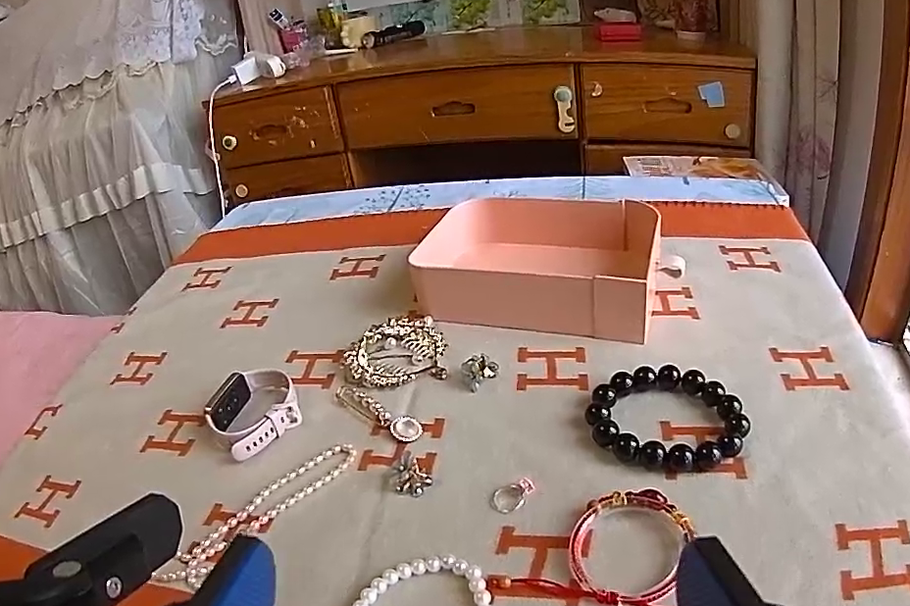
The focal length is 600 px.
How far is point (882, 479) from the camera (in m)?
0.28
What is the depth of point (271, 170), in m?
1.25
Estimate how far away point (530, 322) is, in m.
0.42
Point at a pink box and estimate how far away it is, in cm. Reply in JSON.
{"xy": [574, 295], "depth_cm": 39.1}
